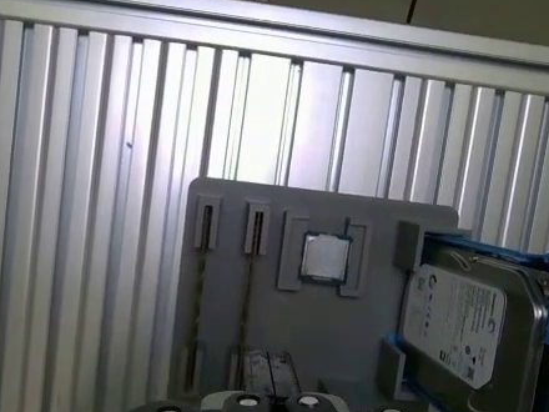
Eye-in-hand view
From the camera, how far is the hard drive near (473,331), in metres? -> I'd say 0.288 m.
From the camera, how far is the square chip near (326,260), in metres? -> I'd say 0.364 m.
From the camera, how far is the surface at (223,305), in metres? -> I'd say 0.365 m.
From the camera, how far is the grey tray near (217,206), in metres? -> I'd say 0.341 m.
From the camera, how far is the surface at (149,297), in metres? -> I'd say 0.368 m.
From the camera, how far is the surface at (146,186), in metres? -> I'd say 0.365 m.
